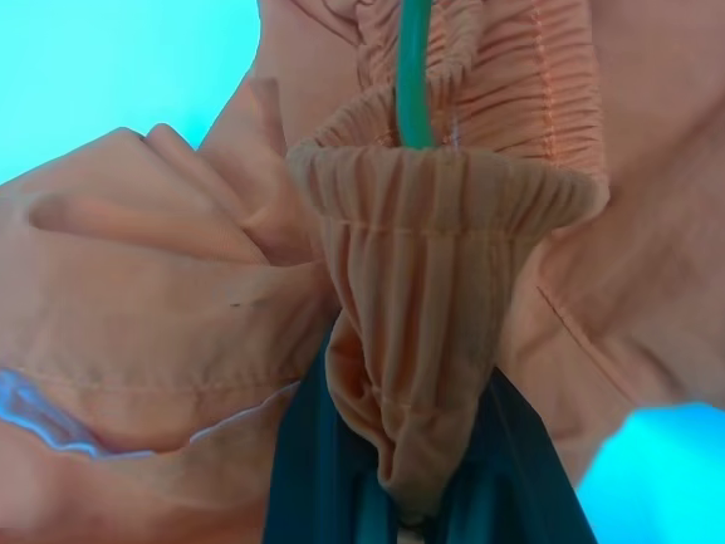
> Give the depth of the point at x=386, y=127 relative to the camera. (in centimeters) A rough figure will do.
About 7 cm from the camera.
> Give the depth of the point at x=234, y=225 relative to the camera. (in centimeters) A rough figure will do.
About 10 cm from the camera.
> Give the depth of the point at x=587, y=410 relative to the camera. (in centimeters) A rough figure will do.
About 9 cm from the camera.
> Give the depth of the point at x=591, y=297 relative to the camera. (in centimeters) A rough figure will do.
About 9 cm from the camera.
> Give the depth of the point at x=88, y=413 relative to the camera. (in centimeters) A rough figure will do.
About 8 cm from the camera.
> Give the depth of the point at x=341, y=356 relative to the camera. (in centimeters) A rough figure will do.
About 6 cm from the camera.
